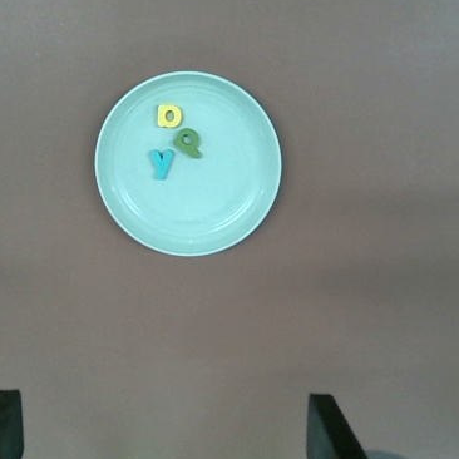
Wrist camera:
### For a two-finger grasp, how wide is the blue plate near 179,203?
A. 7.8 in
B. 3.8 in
A

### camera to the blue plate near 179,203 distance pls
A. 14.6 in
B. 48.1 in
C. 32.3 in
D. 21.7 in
D

